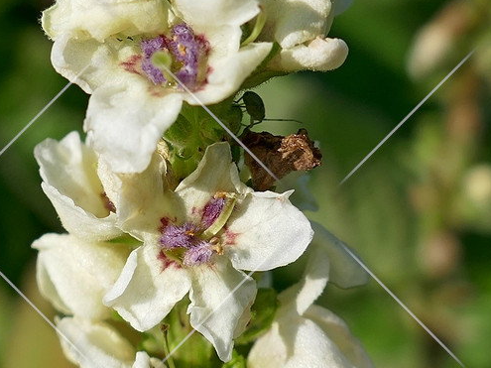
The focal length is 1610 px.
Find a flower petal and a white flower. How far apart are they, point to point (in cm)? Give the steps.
Flower petal: at (76, 186), depth ~ 18.8 cm
White flower: at (162, 61), depth ~ 17.6 cm
Offset in the image plane ~ 1.8 cm
Depth offset = 18.8 - 17.6 = 1.2 cm
Distance = sqrt(offset in the image plane**2 + depth offset**2) = sqrt(1.8**2 + 1.2**2) = 2.2 cm
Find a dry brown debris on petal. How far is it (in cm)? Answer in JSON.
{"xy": [278, 156], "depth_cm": 18.3}
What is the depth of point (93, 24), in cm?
17.5
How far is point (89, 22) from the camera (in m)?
0.175
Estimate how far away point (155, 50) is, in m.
0.179
